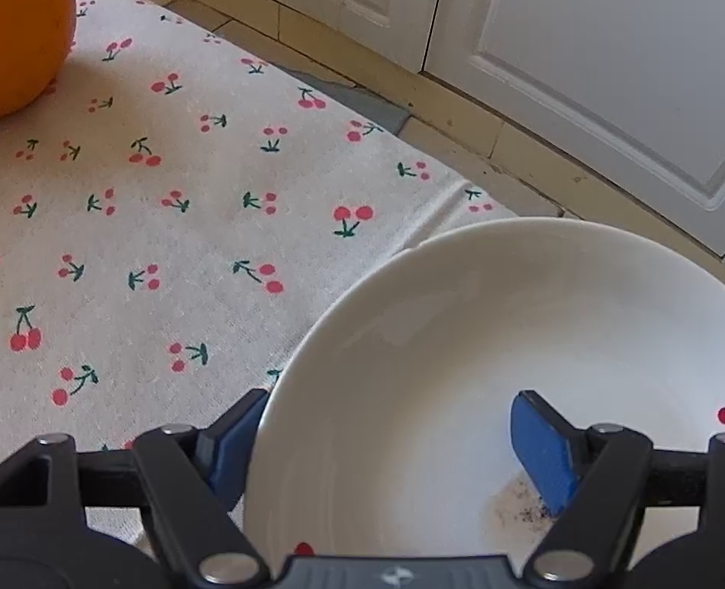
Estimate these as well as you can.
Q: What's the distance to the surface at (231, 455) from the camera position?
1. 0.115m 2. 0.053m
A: 1.
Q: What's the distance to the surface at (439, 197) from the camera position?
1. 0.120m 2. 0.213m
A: 2.
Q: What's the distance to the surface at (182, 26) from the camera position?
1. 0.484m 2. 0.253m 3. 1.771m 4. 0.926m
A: 2.
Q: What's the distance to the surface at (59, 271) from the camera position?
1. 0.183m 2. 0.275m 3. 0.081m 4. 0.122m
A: 1.
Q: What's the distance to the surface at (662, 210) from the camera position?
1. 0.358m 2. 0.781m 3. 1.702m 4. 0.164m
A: 2.
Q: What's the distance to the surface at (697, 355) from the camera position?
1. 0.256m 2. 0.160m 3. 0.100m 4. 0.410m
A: 2.
